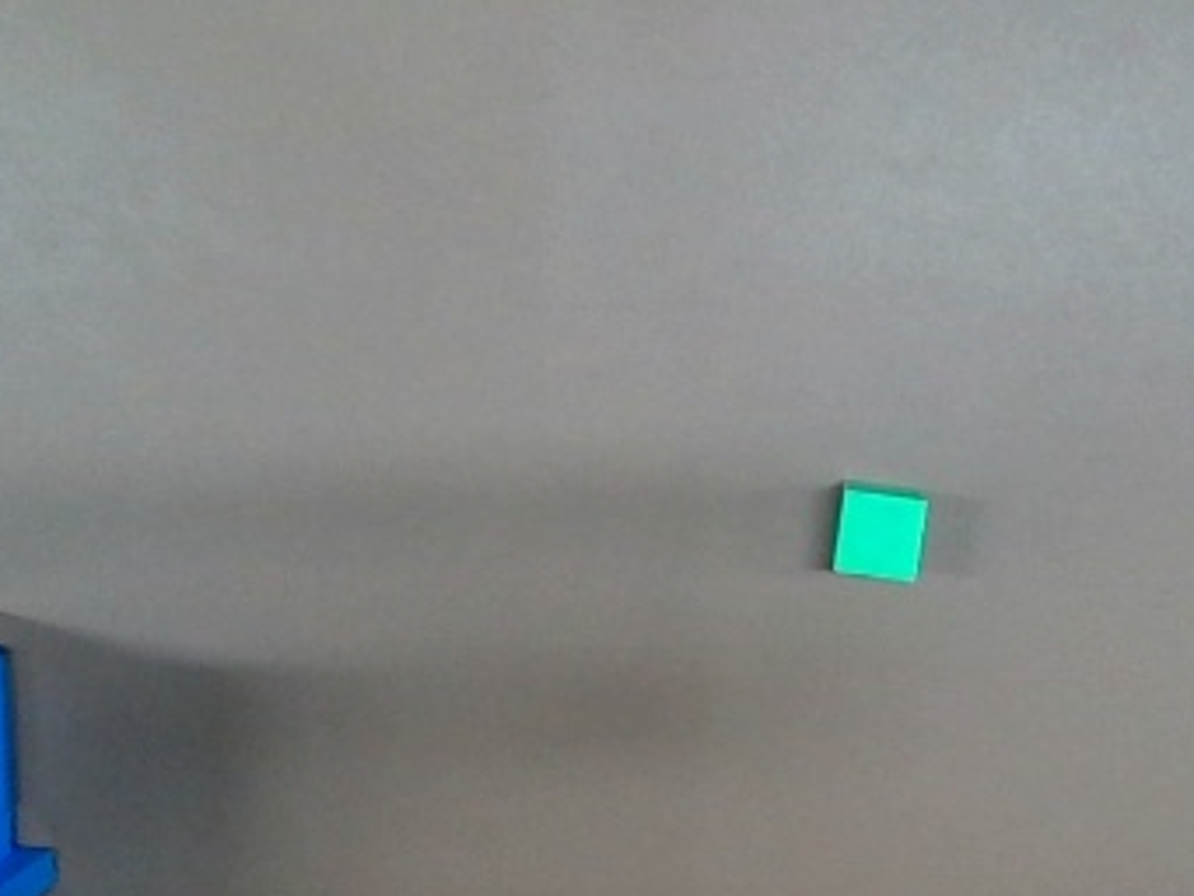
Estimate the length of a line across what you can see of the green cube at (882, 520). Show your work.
Physical size: about 3.8 cm
Edge pixels: (875, 579), (886, 488)
Size in pixels = sqrt((886 - 875)^2 + (579 - 488)^2) = 92 px
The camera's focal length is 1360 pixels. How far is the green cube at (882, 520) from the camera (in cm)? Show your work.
Depth = focal length * physical size / size in pixels = 1360 * 3.8 / 92 = 56.2 cm
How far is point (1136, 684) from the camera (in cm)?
60.9
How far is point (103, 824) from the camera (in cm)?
64.2
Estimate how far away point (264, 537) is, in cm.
61.3
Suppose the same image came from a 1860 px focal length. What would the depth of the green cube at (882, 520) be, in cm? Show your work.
Depth = focal length * physical size / size in pixels = 1860 * 3.8 / 92 = 76.8 cm
